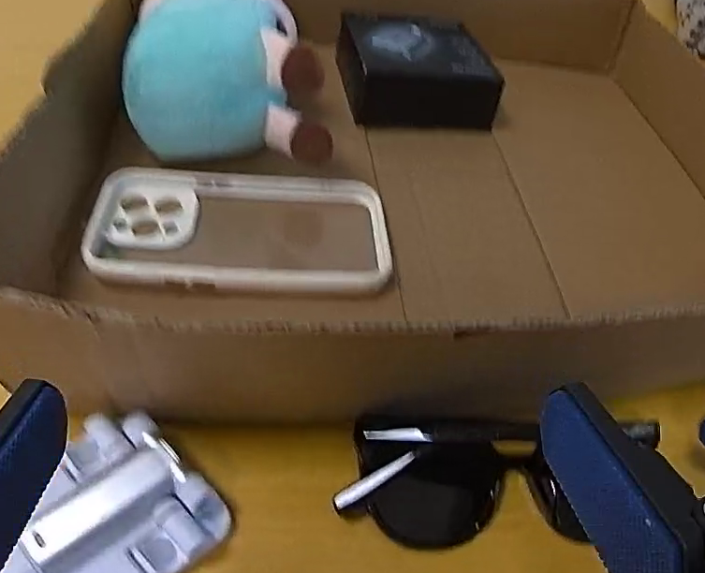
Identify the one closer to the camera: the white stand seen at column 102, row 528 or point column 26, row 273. the white stand seen at column 102, row 528
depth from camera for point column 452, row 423 approximately 8.7 in
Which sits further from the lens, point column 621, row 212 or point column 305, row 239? point column 621, row 212
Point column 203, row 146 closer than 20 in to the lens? yes
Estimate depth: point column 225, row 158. approximately 13.1 in
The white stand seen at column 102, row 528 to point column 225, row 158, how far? approximately 8.9 in
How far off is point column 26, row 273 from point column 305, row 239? approximately 5.6 in
